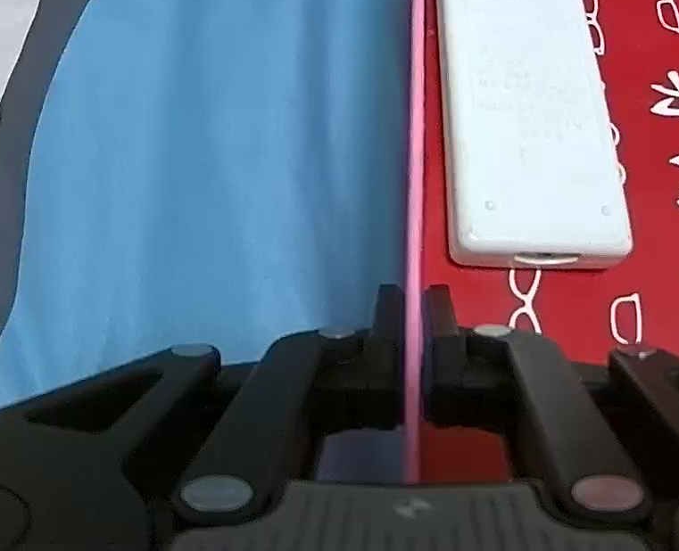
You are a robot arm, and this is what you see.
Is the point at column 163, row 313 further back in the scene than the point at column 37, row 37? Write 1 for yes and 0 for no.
0
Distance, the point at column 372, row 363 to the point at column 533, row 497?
Approximately 46mm.
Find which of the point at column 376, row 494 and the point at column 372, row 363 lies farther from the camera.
The point at column 372, row 363.
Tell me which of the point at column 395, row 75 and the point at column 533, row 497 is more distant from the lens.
The point at column 395, row 75.
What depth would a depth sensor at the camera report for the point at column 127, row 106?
Approximately 261mm.
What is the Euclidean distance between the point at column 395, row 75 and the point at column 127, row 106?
Approximately 113mm.
